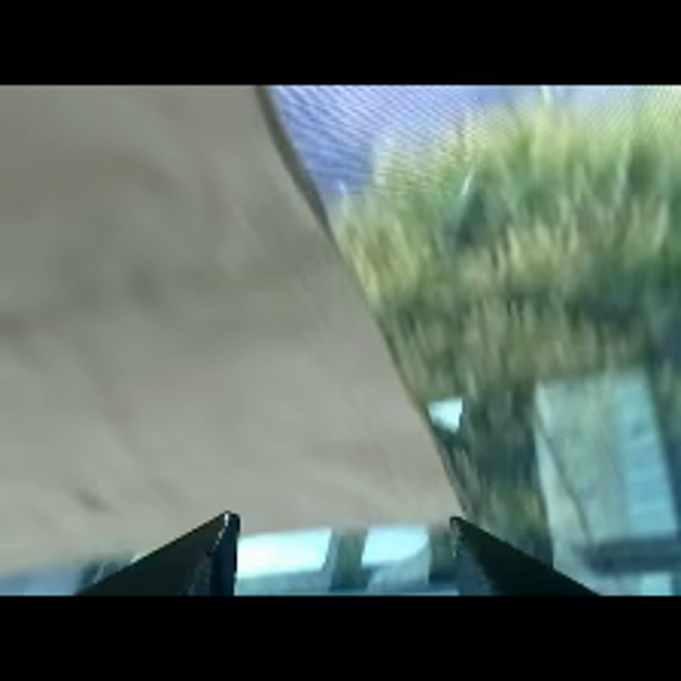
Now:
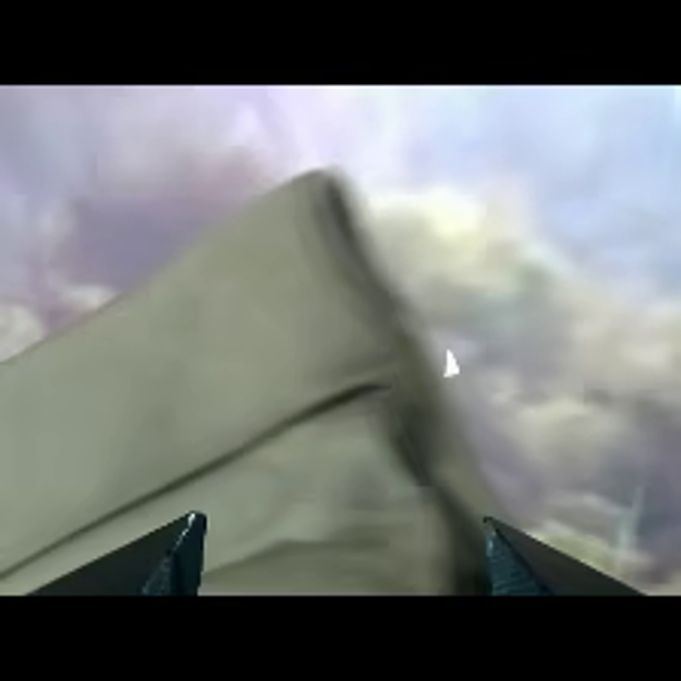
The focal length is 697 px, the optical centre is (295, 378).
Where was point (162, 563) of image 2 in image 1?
on the gripper
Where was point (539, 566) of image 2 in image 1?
on the gripper
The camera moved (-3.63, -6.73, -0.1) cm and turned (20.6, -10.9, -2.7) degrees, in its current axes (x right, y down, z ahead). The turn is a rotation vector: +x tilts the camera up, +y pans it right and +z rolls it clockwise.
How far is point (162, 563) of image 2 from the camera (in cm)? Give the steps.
Same point in image 1: it moves with the camera, so can't triangulate
Depth ≈ 16.0 cm
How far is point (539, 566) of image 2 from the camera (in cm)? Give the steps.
Same point in image 1: it moves with the camera, so can't triangulate
Depth ≈ 15.5 cm
